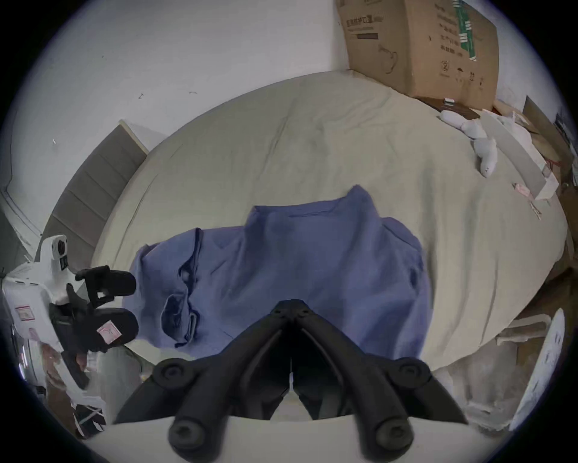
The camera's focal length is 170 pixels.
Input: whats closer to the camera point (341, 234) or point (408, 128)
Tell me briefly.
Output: The nearer one is point (341, 234).
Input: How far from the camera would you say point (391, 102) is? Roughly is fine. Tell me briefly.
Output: It's roughly 0.32 m from the lens.
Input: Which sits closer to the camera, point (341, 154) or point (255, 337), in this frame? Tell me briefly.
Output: I'd say point (255, 337).
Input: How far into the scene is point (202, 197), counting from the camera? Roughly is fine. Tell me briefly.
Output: 0.30 m, roughly.
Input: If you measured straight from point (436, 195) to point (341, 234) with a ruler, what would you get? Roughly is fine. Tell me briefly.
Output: Estimated: 0.15 m.
